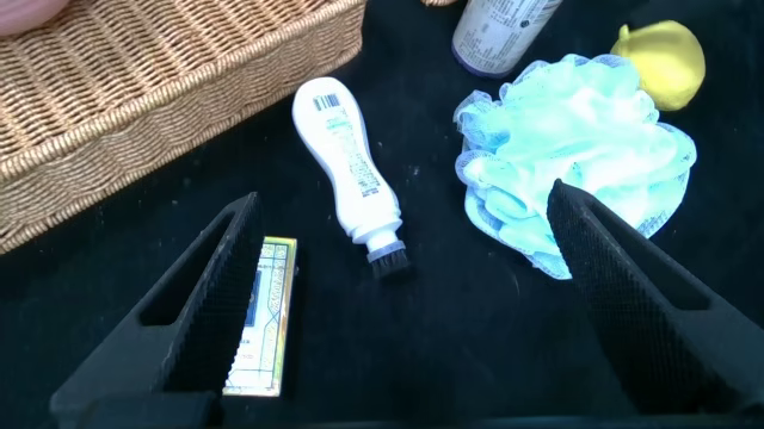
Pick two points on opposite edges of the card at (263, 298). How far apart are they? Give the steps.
True size ≈ 9.5 cm
Edge pixels: (252, 396), (271, 237)
Size in pixels = sqrt((271 - 252)^2 + (396 - 237)^2) = 160 px
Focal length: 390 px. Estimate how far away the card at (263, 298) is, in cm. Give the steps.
Depth = focal length * true size / size in pixels = 390 * 9.5 / 160 = 23.2 cm
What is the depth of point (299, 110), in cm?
27.2
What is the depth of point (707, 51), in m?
0.41
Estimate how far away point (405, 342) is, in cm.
26.1
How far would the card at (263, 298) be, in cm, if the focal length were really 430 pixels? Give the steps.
Depth = focal length * true size / size in pixels = 430 * 9.5 / 160 = 25.5 cm
